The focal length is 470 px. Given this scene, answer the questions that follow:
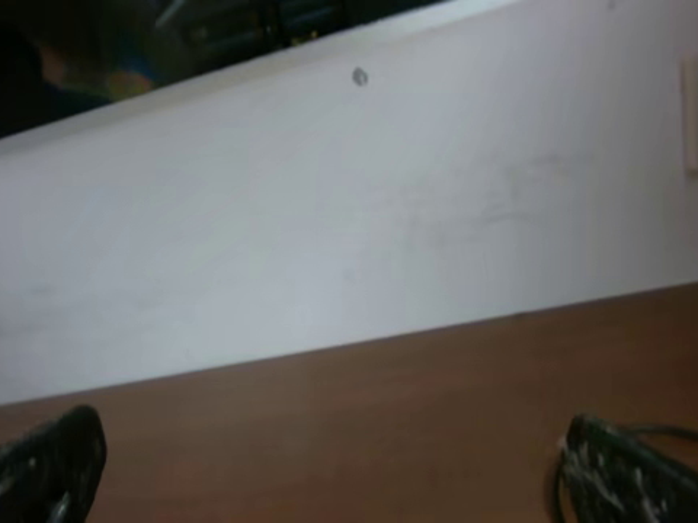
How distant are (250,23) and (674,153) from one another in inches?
20.55

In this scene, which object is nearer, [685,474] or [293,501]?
[685,474]

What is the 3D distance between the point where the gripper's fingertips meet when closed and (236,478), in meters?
0.403

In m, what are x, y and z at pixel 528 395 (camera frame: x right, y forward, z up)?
(0.174, 0.460, -0.130)

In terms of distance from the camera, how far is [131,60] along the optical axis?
600 mm

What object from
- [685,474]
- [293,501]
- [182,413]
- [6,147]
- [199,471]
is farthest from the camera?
[6,147]

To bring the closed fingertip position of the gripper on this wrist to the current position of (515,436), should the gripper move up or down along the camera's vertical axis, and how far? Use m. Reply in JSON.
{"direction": "down", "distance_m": 0.117}

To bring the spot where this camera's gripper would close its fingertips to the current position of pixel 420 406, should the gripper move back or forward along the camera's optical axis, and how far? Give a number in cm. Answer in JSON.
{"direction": "forward", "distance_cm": 39.0}

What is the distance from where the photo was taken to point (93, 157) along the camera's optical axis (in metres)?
0.617

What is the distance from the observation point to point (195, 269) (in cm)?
65.1

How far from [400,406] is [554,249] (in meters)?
0.281

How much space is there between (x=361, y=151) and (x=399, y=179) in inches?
2.27

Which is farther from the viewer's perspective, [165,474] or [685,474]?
[165,474]

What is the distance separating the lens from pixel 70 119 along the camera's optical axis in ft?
1.986

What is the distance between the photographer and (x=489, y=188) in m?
0.579

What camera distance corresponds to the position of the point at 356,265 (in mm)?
625

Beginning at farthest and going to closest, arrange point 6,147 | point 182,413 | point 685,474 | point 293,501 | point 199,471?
point 6,147 > point 182,413 > point 199,471 > point 293,501 > point 685,474

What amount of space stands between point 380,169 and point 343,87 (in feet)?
0.347

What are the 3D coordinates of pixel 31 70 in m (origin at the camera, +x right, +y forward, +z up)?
(-0.428, 0.619, 0.258)

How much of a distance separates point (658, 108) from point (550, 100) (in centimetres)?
11.7

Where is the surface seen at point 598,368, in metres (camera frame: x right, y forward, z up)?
(0.248, 0.474, -0.107)

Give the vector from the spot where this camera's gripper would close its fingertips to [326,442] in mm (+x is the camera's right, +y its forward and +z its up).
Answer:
(-20, 369, -144)

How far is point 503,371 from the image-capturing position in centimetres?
51.0

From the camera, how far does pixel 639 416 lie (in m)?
0.398

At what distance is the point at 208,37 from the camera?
58.2cm

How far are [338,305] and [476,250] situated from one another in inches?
7.71

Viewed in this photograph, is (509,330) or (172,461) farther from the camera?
(509,330)
